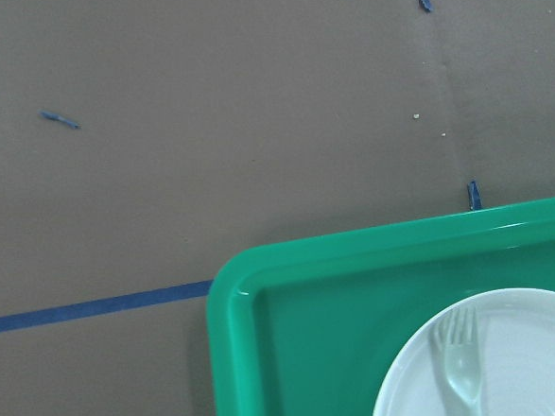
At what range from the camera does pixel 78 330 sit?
0.282 metres

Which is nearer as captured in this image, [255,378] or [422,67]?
[255,378]

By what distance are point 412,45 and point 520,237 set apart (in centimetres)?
15.3

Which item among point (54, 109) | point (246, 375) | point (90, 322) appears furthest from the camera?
point (54, 109)

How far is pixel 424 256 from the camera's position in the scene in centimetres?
27.8

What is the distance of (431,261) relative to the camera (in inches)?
11.23

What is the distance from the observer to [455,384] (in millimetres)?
266

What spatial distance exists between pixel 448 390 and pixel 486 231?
99 millimetres

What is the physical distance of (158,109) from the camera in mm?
311

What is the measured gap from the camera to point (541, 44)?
31.9 cm

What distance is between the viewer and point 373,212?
0.295 m

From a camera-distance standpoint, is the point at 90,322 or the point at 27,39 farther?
the point at 27,39

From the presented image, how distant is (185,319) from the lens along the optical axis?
11.12 inches

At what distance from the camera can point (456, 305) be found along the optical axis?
10.11 inches

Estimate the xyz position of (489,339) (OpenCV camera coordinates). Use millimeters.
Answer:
(131, 82, 270)

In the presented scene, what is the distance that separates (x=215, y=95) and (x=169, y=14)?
0.072 metres

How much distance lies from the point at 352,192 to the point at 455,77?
0.114 meters

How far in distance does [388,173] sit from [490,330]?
11.8 cm

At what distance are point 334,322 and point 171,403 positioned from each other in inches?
4.46

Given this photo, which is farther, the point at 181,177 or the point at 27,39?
the point at 27,39

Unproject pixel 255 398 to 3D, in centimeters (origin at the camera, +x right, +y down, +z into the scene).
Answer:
(-1.3, 11.5, 26.3)

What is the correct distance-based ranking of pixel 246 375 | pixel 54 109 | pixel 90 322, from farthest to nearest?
1. pixel 54 109
2. pixel 90 322
3. pixel 246 375

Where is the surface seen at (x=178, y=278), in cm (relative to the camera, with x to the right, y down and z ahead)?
(-6.5, 4.6, 28.8)
